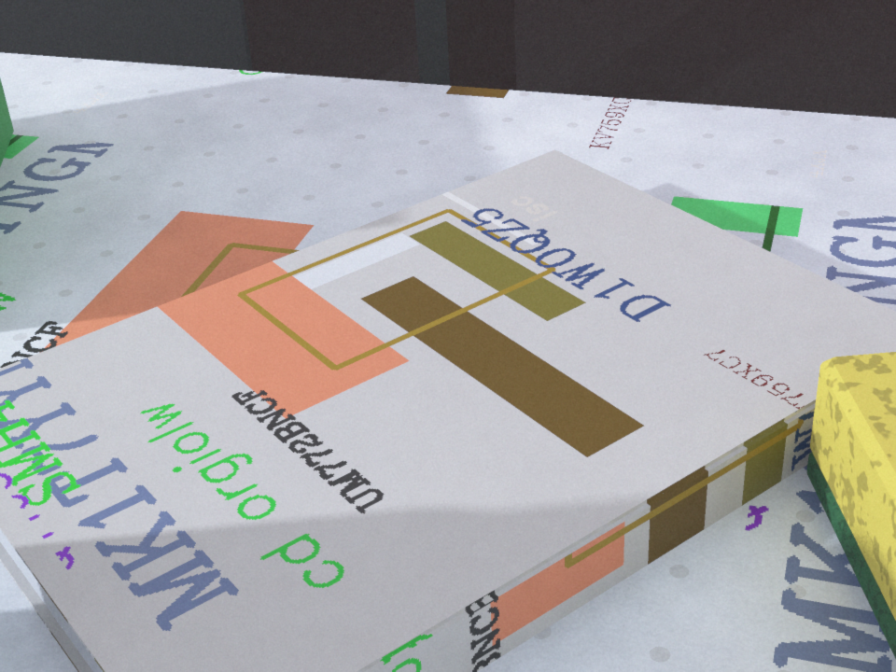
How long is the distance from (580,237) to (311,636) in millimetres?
149

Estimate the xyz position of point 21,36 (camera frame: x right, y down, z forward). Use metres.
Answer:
(-0.554, -0.389, 1.699)

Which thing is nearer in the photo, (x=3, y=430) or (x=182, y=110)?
(x=3, y=430)

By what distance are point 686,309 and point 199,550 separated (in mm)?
129

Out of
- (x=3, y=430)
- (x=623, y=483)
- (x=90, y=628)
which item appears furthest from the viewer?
(x=3, y=430)

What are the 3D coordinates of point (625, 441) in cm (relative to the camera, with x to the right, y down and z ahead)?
(3.6, 2.2, 26.7)

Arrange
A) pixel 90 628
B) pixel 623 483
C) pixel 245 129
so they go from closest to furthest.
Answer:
1. pixel 90 628
2. pixel 623 483
3. pixel 245 129

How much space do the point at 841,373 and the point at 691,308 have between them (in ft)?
0.180

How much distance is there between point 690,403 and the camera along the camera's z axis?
0.908 ft

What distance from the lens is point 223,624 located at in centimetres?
23.0

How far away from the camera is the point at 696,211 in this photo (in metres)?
0.382

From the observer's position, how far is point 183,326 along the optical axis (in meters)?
0.313

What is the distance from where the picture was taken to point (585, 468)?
10.26 inches

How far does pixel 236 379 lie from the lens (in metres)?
0.293

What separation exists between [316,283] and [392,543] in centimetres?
9.9

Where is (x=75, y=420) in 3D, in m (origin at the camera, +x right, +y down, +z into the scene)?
(-0.081, 0.018, 0.283)

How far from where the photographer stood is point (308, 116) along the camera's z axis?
45.4 cm

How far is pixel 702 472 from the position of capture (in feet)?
0.850

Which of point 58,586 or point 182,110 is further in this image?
point 182,110

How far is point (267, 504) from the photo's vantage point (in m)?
0.256

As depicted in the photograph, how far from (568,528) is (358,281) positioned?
0.105 metres

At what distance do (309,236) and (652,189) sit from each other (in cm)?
10.5

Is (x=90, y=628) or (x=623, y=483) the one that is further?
(x=623, y=483)
